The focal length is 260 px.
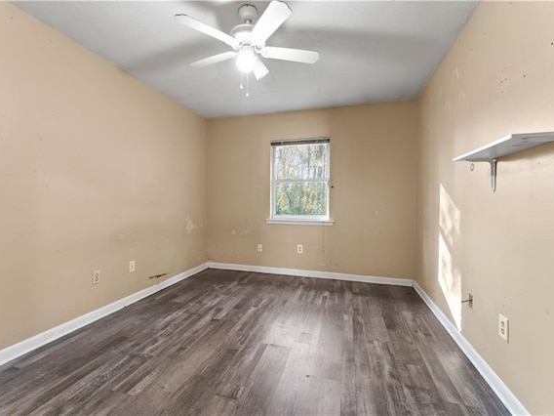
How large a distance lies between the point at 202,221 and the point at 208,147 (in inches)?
47.5

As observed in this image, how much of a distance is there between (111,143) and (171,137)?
3.08ft

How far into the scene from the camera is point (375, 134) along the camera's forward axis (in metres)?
3.53

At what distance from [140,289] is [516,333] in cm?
320

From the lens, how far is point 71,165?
2156 millimetres

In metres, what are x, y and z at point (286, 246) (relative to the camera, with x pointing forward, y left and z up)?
(3.90, -0.13, -0.58)

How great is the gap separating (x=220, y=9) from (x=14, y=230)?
6.98 feet

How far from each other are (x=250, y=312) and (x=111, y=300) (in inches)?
54.6

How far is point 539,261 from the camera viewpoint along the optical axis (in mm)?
1251

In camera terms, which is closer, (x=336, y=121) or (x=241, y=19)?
(x=241, y=19)

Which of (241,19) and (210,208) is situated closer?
(241,19)

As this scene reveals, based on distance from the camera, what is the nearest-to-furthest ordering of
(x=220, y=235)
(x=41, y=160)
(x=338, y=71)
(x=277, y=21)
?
(x=277, y=21) < (x=41, y=160) < (x=338, y=71) < (x=220, y=235)

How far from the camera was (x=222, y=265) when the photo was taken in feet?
13.7

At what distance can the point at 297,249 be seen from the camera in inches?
151

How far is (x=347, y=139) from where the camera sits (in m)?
3.63

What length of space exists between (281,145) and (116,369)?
324cm

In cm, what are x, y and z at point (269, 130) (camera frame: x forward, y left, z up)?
(394, 12, 119)

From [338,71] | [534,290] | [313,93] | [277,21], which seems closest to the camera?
[534,290]

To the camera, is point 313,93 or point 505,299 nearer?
point 505,299

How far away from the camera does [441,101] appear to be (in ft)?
8.21

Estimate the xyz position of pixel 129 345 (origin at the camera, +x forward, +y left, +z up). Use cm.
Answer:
(196, 114, -106)

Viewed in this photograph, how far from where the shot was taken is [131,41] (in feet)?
7.07

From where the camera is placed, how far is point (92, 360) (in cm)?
176
